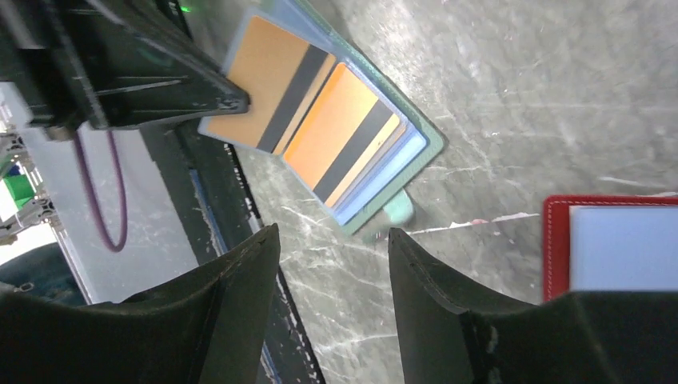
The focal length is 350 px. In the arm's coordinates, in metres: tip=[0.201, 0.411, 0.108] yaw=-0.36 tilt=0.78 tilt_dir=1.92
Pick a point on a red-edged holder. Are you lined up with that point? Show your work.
Red-edged holder: pixel (616, 244)
Where the gripper would land, going straight down: (415, 183)
Offset right in the image ~ 0.106 m
Offset up in the image ~ -0.011 m
Image right, in the arm's axes = (cos(yaw), sin(yaw)) = (cos(-0.36), sin(-0.36)) = (0.936, -0.352)
Image up, in the arm's axes = (-sin(yaw), cos(yaw)) = (0.352, 0.936)
Move = offset right * image right + offset up * image up = 0.106 * (0.936, -0.352) + (-0.011) * (0.352, 0.936) = (0.095, -0.048) m
Goal = tip + move = (0.201, 0.411) + (0.095, -0.048) = (0.296, 0.363) m
Length of the move = sqrt(0.095**2 + (-0.048)**2) = 0.106 m
Lined up (within 0.02 m)? 0.106 >= 0.02, so no
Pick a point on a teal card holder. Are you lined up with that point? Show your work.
Teal card holder: pixel (427, 147)
Where the gripper would land, going straight down: (415, 183)
Offset right in the image ~ 0.006 m
Offset up in the image ~ 0.024 m
Image right, in the arm's axes = (cos(yaw), sin(yaw)) = (cos(-0.36), sin(-0.36)) = (0.936, -0.352)
Image up, in the arm's axes = (-sin(yaw), cos(yaw)) = (0.352, 0.936)
Move = offset right * image right + offset up * image up = 0.006 * (0.936, -0.352) + 0.024 * (0.352, 0.936) = (0.014, 0.020) m
Goal = tip + move = (0.201, 0.411) + (0.014, 0.020) = (0.215, 0.431) m
Length of the move = sqrt(0.014**2 + 0.020**2) = 0.024 m
Lined up (within 0.02 m)? 0.024 >= 0.02, so no
